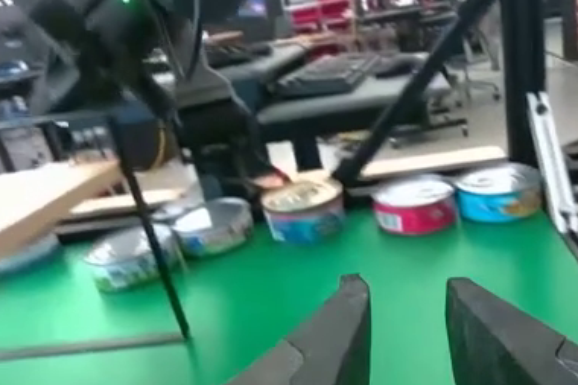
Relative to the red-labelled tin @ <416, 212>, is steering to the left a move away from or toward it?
Away from
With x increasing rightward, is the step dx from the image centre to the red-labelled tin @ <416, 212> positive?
Yes
